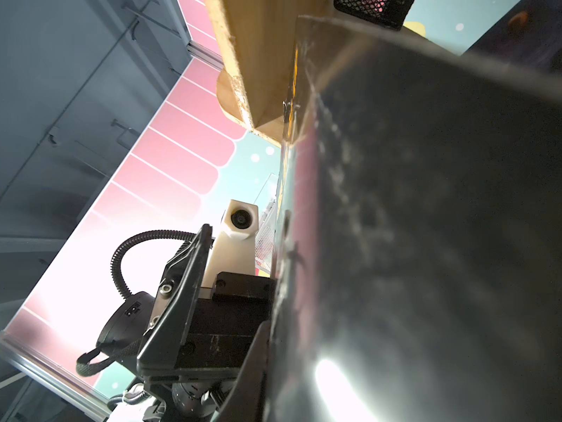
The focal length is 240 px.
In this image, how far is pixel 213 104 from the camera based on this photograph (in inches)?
33.29

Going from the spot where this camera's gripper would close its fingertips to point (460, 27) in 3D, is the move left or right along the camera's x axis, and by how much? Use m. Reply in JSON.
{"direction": "right", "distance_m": 0.301}

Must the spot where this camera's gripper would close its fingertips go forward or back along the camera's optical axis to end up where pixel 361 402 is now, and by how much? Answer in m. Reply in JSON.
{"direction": "back", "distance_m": 0.040}

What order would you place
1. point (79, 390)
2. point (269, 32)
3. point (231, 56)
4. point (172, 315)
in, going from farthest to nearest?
point (79, 390) → point (269, 32) → point (231, 56) → point (172, 315)

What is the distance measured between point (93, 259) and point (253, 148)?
1.979 feet

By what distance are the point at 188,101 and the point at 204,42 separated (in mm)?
194

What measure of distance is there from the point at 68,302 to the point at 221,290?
850mm

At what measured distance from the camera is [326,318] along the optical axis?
2.76 inches

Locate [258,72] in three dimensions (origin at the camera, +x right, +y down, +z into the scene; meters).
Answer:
(-0.019, -0.112, 0.201)

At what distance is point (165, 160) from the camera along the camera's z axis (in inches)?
32.35

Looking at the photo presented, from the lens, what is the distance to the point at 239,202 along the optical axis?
247 millimetres

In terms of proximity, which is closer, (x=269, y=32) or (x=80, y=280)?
(x=269, y=32)

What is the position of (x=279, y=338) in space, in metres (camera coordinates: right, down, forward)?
(0.000, 0.039, 0.078)

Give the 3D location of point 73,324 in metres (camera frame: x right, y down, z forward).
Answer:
(-0.618, 0.317, 0.749)

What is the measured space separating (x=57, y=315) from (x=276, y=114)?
914mm

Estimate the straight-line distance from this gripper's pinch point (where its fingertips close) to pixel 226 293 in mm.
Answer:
102

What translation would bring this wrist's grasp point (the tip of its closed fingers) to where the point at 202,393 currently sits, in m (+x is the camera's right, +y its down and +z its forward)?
(-0.066, 0.089, 0.100)

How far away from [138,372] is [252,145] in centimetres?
73.9

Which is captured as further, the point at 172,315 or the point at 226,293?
the point at 226,293

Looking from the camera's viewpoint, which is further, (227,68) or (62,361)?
(62,361)

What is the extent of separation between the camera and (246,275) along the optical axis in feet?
0.663

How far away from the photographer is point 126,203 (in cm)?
80.1

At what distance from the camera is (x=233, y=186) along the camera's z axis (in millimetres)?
801

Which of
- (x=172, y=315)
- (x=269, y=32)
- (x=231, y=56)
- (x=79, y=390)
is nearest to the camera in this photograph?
(x=172, y=315)

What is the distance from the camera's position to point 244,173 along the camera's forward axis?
806mm

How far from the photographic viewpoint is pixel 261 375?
6.8 cm
